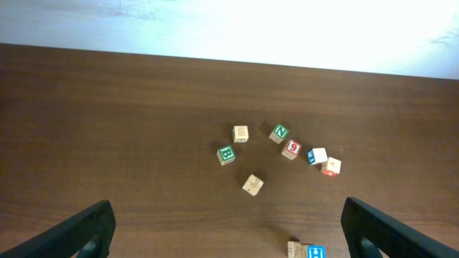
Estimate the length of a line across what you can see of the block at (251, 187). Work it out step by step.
True size ≈ 3.6 cm
Edge pixels: (248, 192), (257, 178)
Apparent size = √((257 - 248)² + (192 - 178)²) = 17 px
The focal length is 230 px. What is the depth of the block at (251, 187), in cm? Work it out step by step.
Distance = focal length · true size / apparent size = 230 · 3.6 / 17 = 48.7 cm
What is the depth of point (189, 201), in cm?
48.1
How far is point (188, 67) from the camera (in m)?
0.62
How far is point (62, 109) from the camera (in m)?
0.53
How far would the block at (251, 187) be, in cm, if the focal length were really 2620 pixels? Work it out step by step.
Distance = focal length · true size / apparent size = 2620 · 3.6 / 17 = 554.8 cm
